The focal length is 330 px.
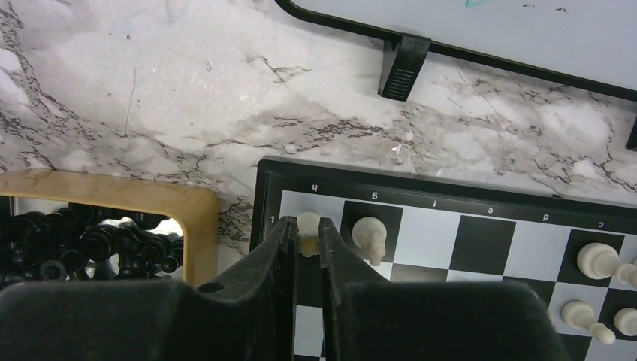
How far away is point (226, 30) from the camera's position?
0.559 ft

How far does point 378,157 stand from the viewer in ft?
0.61

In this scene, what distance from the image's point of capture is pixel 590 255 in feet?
0.57

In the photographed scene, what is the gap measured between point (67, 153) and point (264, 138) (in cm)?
11.1

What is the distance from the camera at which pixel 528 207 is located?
0.572 ft

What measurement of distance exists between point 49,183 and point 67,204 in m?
0.03

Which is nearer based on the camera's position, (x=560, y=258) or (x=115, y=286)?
(x=115, y=286)

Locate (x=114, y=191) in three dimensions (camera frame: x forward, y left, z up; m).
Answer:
(0.154, 0.098, -0.004)

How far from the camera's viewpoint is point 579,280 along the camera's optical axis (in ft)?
0.60

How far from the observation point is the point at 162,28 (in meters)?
0.17

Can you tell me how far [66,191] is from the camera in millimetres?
143

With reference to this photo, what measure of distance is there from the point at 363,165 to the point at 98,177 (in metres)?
0.14

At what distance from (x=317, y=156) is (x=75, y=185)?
0.12 metres

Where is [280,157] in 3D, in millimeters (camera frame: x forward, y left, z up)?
(183, 22, 14)

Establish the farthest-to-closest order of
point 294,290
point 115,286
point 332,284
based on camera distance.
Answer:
1. point 294,290
2. point 332,284
3. point 115,286

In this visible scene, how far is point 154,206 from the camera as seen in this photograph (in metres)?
0.14

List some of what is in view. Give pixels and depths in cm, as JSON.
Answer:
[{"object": "gold-edged tin", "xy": [197, 226], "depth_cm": 14.9}, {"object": "whiteboard", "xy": [480, 23], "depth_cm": 13.8}, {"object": "board", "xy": [433, 242], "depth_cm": 17.7}, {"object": "chessman", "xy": [306, 223], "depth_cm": 16.6}]

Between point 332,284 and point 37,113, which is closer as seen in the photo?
point 332,284
